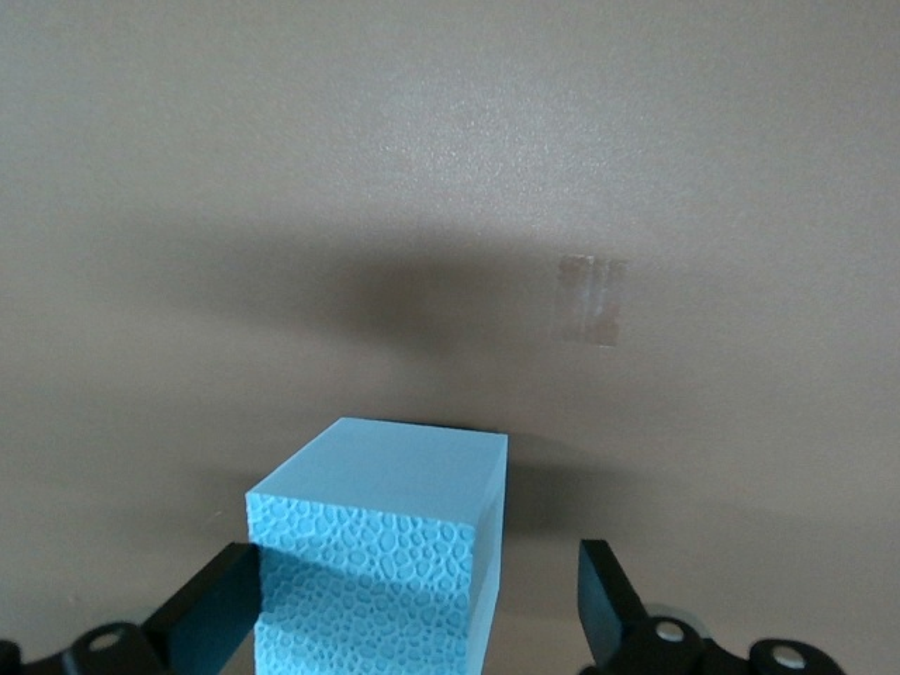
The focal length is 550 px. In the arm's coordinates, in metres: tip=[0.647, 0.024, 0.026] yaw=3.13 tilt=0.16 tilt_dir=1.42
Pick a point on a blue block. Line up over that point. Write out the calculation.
Blue block: at (376, 526)
Where the gripper would land: (420, 549)
Error right in the picture ≈ -0.009 m
Error up in the picture ≈ 0.023 m
Picture right, in the arm's axes = (cos(yaw), sin(yaw)) = (cos(3.13), sin(3.13)) = (-1.000, 0.012)
Picture up, in the arm's axes = (-sin(yaw), cos(yaw)) = (-0.012, -1.000)
Move = error right × picture right + error up × picture up = -0.009 × (-1.000, 0.012) + 0.023 × (-0.012, -1.000) = (0.009, -0.023) m
Goal = tip + move = (0.647, 0.024) + (0.009, -0.023) = (0.656, 0.001) m
Distance to move = √(0.009² + (-0.023)²) = 0.025 m
Lined up before moving (within 0.02 m)? 0.025 ≥ 0.02, so no
